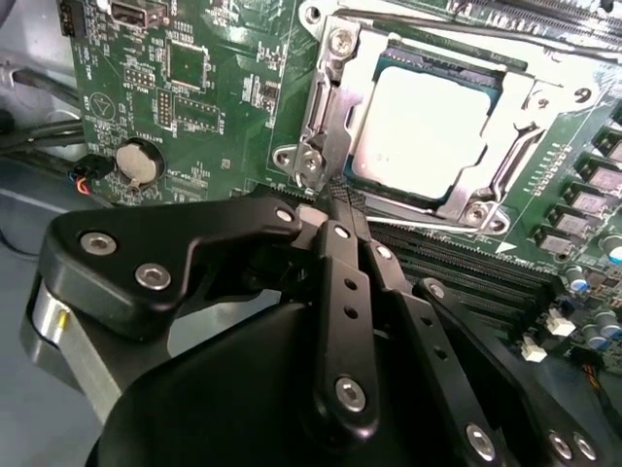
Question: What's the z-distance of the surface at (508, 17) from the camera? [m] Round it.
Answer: 0.12 meters

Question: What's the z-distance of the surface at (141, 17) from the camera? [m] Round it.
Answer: 0.13 meters

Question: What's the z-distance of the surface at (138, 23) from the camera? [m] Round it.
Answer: 0.13 meters

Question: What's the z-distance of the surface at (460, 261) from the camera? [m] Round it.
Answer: 0.17 meters

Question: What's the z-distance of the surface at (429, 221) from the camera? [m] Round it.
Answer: 0.16 meters

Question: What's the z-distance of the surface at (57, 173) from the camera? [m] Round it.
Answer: 0.22 meters

